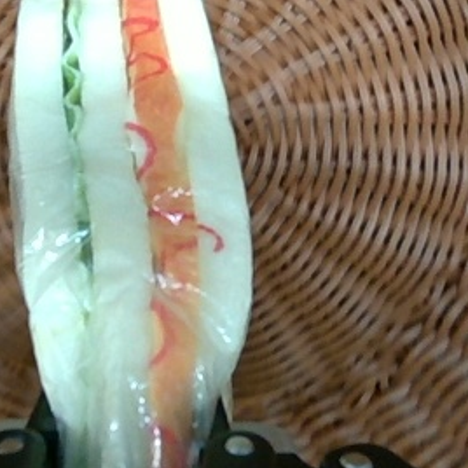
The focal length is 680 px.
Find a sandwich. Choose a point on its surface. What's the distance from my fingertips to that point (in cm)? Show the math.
Where the fingertips would meet: at (139, 391), depth ≈ 16.3 cm
Sandwich: at (133, 254), depth ≈ 14.6 cm
Forward = object depth − fingertip depth = 14.6 − 16.3 = -1.7 cm
Right of the fingertips ≈ 0.0 cm
Down from the fingertips ≈ -3.5 cm
Distance = √(forward² + right² + down²) = √((-1.7)² + 0.0² + (-3.5)²) = 3.9 cm
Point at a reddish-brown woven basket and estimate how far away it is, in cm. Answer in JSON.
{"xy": [465, 96], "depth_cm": 22.0}
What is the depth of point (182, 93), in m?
0.166
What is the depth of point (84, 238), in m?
0.148
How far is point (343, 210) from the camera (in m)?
0.232
